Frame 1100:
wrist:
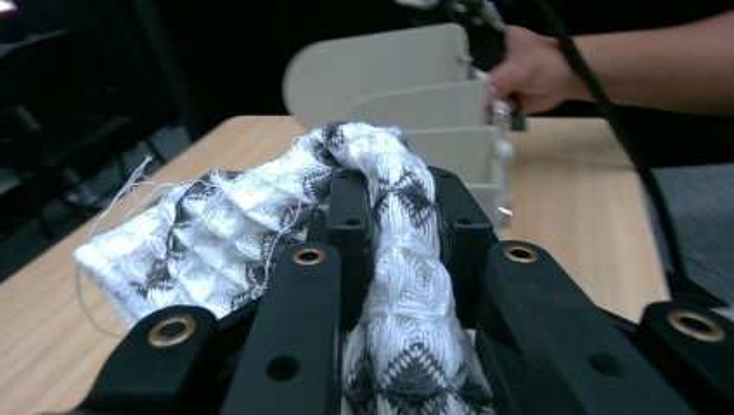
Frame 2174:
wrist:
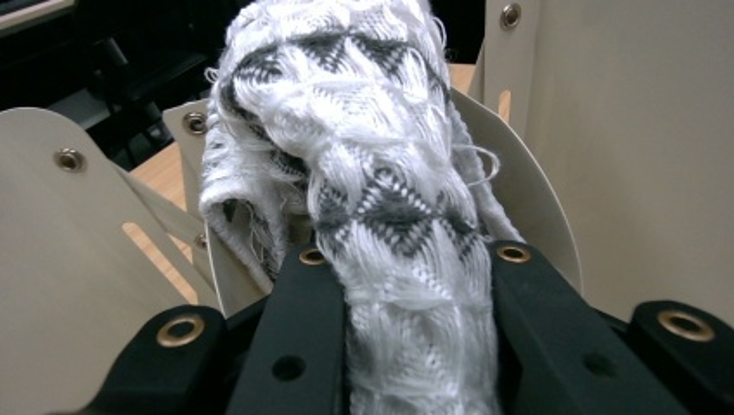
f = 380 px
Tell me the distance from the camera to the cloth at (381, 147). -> 7.4 cm
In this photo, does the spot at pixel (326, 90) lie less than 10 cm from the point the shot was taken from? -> Yes
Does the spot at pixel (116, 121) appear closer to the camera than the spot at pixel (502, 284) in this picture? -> No
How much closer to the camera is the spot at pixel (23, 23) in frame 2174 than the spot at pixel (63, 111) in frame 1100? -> 44.4 cm
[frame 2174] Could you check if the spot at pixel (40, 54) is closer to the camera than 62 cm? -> No
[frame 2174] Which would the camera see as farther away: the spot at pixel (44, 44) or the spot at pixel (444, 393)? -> The spot at pixel (44, 44)
